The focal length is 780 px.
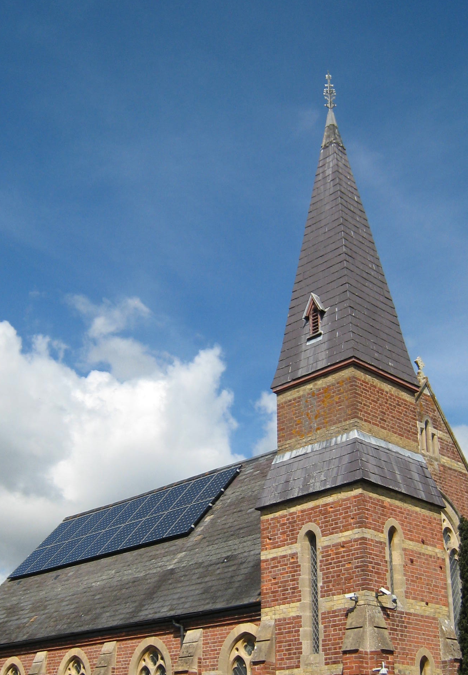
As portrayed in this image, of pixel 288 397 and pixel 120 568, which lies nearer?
pixel 288 397

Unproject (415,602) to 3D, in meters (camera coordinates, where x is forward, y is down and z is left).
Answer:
(15.43, 5.37, -3.68)

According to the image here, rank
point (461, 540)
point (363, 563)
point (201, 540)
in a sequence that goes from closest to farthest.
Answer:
point (363, 563)
point (461, 540)
point (201, 540)

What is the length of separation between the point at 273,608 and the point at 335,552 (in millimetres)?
1964

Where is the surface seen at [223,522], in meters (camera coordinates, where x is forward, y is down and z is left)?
(22.48, 5.43, 0.31)

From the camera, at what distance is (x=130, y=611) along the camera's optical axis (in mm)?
20743

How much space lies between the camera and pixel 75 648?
21852 mm

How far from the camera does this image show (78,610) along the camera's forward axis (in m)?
23.2

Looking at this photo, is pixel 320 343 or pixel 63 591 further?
pixel 63 591

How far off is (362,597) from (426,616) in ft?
7.07

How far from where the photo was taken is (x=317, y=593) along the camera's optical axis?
50.2 feet

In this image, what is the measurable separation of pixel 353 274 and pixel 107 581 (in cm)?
1247

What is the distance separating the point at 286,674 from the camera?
15.0 metres

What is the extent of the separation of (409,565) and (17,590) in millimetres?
18428

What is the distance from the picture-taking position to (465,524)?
17475 mm

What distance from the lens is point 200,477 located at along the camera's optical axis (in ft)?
90.3

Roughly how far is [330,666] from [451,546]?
532 centimetres

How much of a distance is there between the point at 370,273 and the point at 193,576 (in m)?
9.17

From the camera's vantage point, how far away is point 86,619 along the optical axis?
22071 millimetres

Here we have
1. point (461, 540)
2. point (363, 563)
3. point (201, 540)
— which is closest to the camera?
point (363, 563)

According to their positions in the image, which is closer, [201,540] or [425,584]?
[425,584]

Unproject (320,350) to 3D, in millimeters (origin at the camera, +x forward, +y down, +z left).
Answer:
(18111, 316, -2013)

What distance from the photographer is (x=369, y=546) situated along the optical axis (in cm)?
1487
